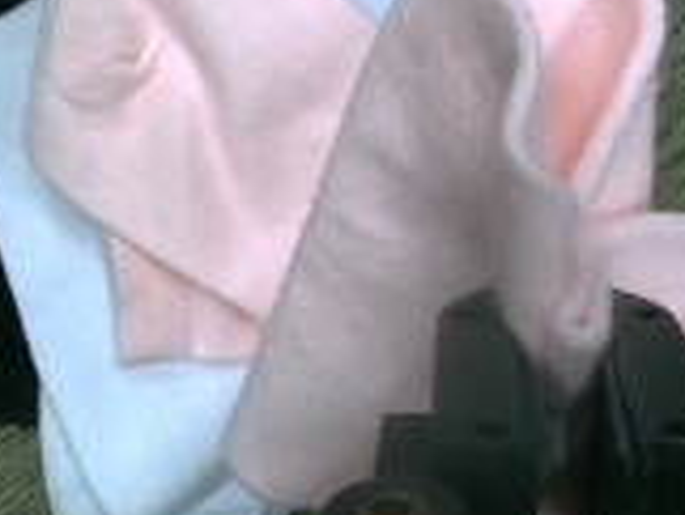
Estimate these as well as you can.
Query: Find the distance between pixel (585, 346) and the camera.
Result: 94 mm
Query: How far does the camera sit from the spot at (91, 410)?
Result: 227 mm
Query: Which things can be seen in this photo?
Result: Pink fabric, pale blue fabric, a dark gripper and a patch of greenish surface are in view.
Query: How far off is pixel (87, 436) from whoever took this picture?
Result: 225 mm
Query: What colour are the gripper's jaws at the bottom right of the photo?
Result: The gripper's jaws are black or very dark grey.
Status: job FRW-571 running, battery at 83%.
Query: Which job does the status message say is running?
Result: The running job is FRW-571.
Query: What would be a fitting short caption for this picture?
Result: Gripper pinching soft folded fabric
